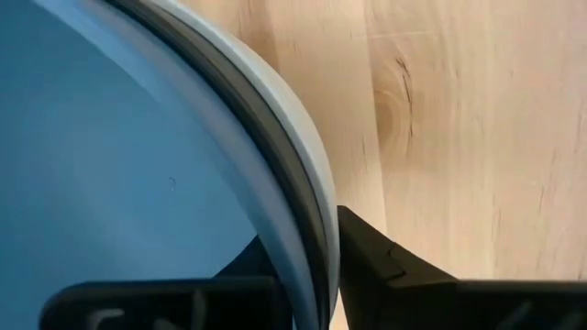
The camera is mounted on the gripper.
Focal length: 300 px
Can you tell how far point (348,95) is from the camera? 0.136m
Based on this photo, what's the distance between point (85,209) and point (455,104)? 0.165m
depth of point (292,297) 0.065m
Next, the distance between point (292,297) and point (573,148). 0.129m
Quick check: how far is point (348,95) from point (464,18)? 0.053m
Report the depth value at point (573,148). 0.117m
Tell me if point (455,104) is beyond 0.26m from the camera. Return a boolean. False
